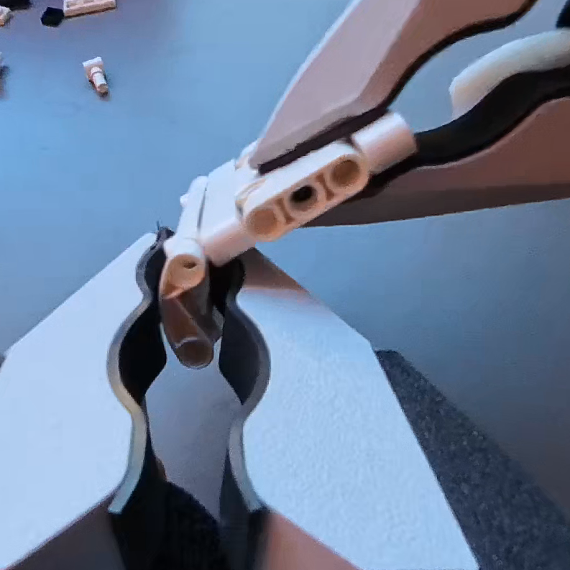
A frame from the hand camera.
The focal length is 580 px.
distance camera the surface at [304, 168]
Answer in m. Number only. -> 0.105
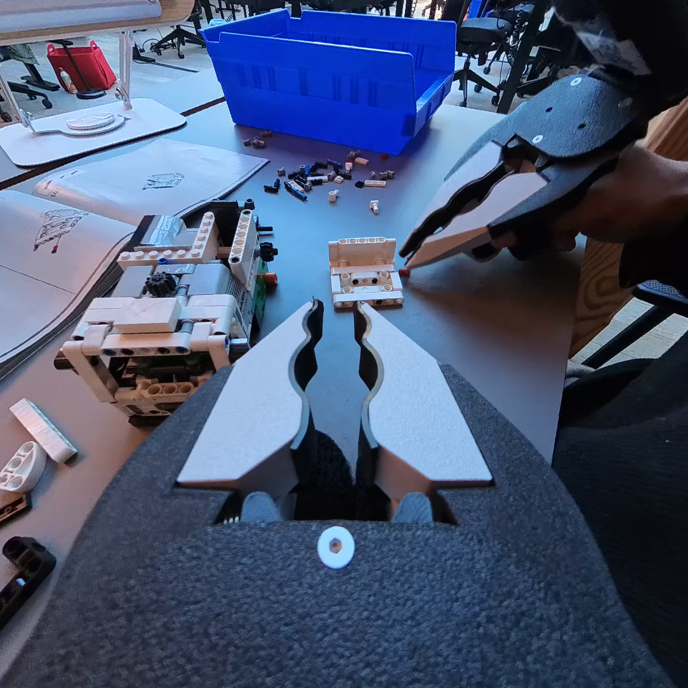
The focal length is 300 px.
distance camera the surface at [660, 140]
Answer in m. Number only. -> 0.520
